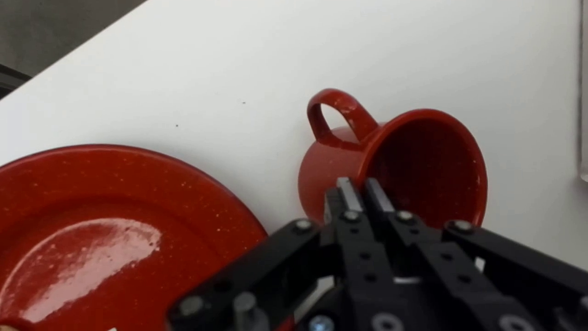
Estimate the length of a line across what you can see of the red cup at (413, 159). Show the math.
Actual size ≈ 11.1 cm
Opposite edges: (305, 154), (484, 163)
Size in pixels = √((484 − 305)² + (163 − 154)²) = 179 px
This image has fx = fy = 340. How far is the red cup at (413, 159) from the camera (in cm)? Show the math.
Distance from the camera = focal length × actual size / size in pixels = 340 × 11.1 / 179 = 21.1 cm
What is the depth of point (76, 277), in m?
0.24
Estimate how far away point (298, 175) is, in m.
0.25
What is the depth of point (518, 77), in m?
0.28
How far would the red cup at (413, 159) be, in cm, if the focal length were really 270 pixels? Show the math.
Distance from the camera = focal length × actual size / size in pixels = 270 × 11.1 / 179 = 16.7 cm
